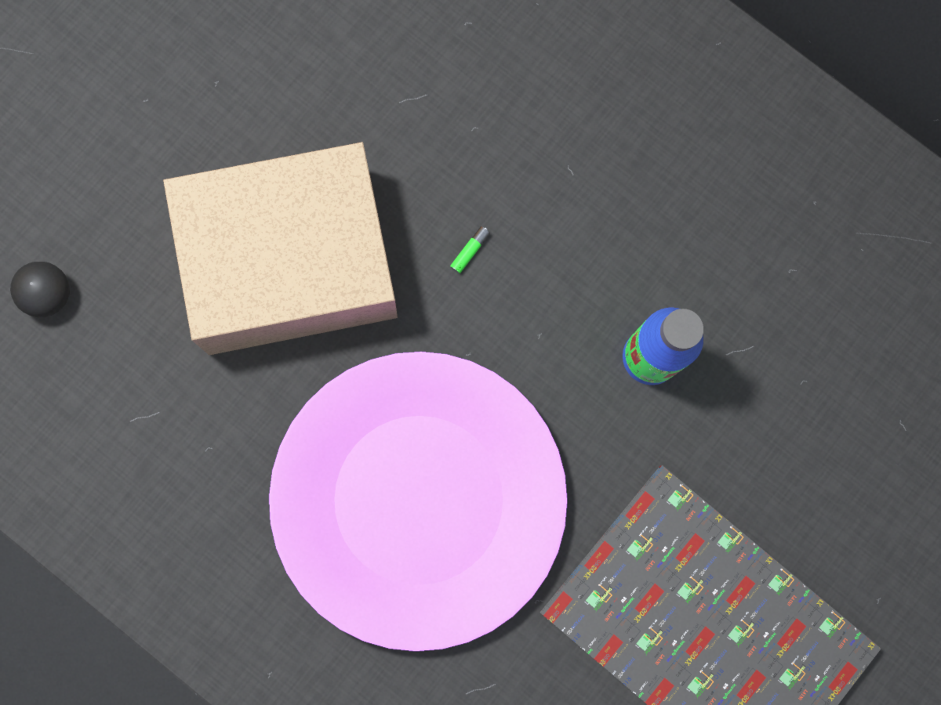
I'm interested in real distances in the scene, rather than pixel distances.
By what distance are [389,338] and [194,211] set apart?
193mm

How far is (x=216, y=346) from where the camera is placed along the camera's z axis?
40.32 inches

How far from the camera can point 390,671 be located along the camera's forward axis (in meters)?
1.020

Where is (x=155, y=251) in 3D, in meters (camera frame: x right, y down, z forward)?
(-0.268, -0.086, 1.068)

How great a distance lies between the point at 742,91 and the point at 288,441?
1.638 feet

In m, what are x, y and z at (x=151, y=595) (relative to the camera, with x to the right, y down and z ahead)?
(-0.260, 0.199, 1.024)

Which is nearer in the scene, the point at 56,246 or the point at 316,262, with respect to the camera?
the point at 316,262

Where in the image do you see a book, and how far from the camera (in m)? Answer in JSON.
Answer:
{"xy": [703, 611], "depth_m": 1.023}

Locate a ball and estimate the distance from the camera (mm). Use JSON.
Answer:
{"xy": [40, 289], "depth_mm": 1014}

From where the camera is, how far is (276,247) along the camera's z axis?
3.253 ft

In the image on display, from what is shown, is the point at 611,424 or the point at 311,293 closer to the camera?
the point at 311,293

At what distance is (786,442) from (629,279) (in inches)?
7.54

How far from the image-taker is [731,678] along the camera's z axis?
101.6 centimetres

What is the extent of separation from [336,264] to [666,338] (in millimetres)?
265

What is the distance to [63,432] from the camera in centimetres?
104.2

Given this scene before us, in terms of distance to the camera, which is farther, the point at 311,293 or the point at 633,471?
the point at 633,471

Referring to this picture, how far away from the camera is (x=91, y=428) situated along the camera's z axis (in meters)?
1.043

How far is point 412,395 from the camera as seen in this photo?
41.18 inches

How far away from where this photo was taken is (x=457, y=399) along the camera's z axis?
41.18 inches
